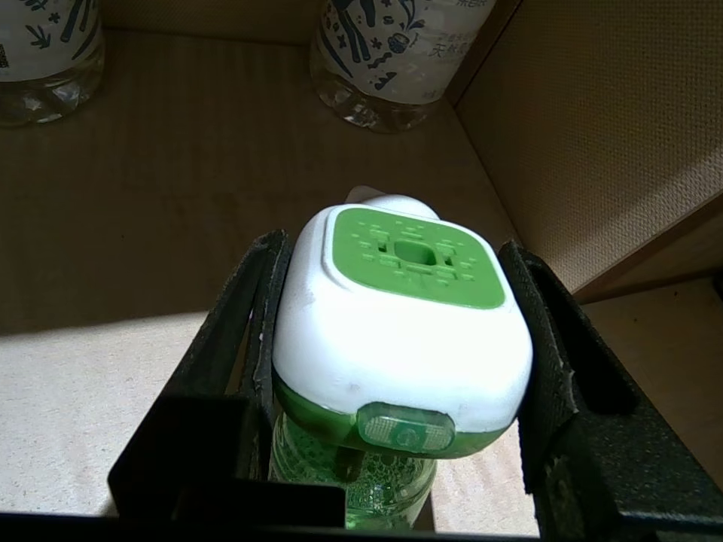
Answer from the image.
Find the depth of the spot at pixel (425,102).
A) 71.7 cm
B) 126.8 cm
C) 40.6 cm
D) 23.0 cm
D
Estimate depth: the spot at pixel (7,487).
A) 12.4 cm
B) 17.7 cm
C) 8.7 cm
A
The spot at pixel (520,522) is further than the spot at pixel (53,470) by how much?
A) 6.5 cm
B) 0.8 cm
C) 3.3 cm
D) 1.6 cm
C
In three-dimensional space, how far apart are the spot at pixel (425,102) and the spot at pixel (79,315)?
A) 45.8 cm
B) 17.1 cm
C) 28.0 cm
B
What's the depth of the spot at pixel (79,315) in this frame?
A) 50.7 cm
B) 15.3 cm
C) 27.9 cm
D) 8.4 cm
B
